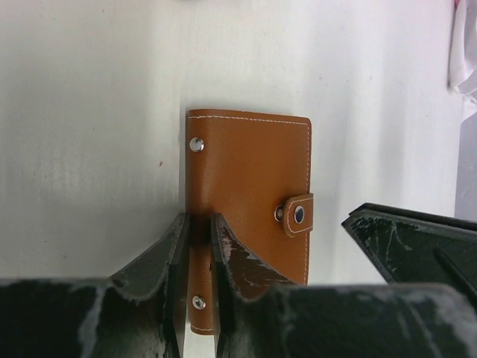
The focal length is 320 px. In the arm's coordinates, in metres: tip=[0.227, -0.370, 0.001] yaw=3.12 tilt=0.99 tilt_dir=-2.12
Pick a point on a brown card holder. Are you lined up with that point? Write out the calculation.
Brown card holder: pixel (249, 151)
Spot straight below the gripper: (194, 219)
Error right in the image: about 0.021 m
Error up in the image: about 0.031 m
Image right, in the arm's axes = (cos(yaw), sin(yaw)) = (cos(3.12), sin(3.12)) = (-1.000, 0.022)
Image up, in the arm's axes = (-sin(yaw), cos(yaw)) = (-0.022, -1.000)
Move = error right * image right + error up * image up = 0.021 * (-1.000, 0.022) + 0.031 * (-0.022, -1.000) = (-0.022, -0.031) m
Goal = tip + move = (0.227, -0.370) + (-0.022, -0.031) = (0.205, -0.401) m
Distance to move = sqrt((-0.022)^2 + (-0.031)^2) = 0.038 m
Lined up (within 0.02 m)? 0.038 >= 0.02, so no
